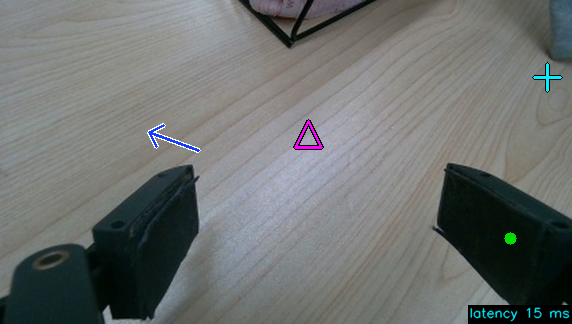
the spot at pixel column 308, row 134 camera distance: 16 centimetres
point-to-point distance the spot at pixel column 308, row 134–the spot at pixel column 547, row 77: 18 centimetres
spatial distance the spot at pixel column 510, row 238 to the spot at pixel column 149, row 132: 14 centimetres
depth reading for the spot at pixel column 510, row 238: 6 centimetres
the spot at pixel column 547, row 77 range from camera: 20 centimetres
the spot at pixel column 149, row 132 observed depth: 14 centimetres
